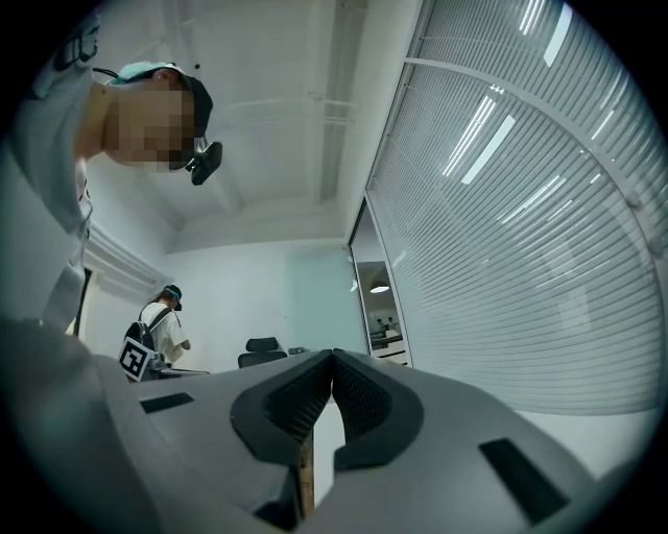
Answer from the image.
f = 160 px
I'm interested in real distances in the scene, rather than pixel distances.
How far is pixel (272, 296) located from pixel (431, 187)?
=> Approx. 1.88 meters.
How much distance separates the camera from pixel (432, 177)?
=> Approx. 0.65 meters.
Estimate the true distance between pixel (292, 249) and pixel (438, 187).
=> Approx. 1.89 meters.
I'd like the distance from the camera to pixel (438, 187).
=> Approx. 0.62 meters.
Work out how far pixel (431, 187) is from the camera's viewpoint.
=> Approx. 0.66 meters.
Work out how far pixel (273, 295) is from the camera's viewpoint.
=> Approx. 1.86 meters.
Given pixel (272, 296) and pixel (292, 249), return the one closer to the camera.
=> Pixel (272, 296).
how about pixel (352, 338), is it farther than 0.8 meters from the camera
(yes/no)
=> Yes.
